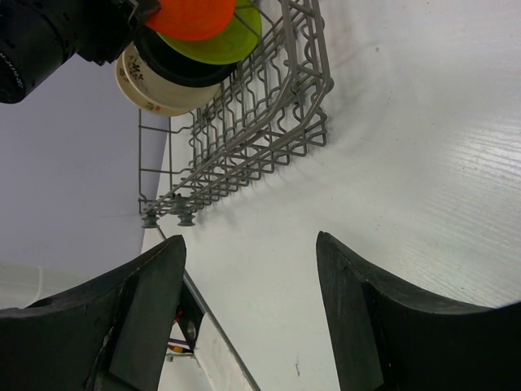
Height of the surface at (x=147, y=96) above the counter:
10.9 cm
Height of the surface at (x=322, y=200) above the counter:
0.0 cm
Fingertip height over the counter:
14.4 cm
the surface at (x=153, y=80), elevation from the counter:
10.2 cm
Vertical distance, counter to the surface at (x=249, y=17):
2.2 cm
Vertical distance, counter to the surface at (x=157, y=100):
9.5 cm
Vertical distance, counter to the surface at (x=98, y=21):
19.5 cm
